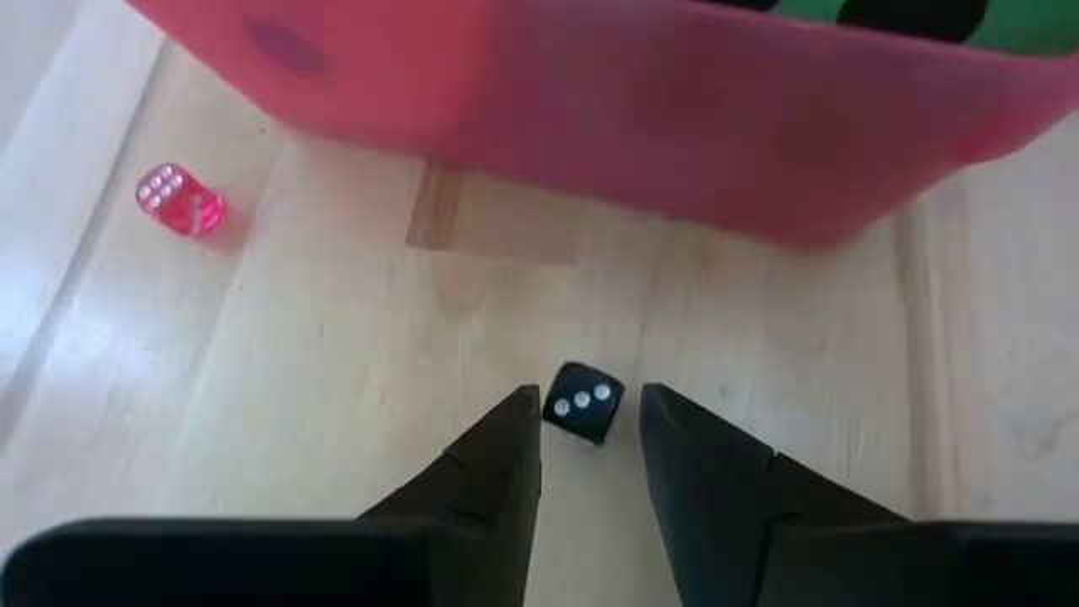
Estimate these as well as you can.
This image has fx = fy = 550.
After a pan to centre the tiny translucent pink die @ [181, 199] that goes twice as far as needed, on which side of centre does the tiny translucent pink die @ [181, 199] end up, right or left?
Right
If I drag the tiny translucent pink die @ [181, 199] straight away from the tiny black die @ [584, 405], which way does it move in the image, right or left?
Left
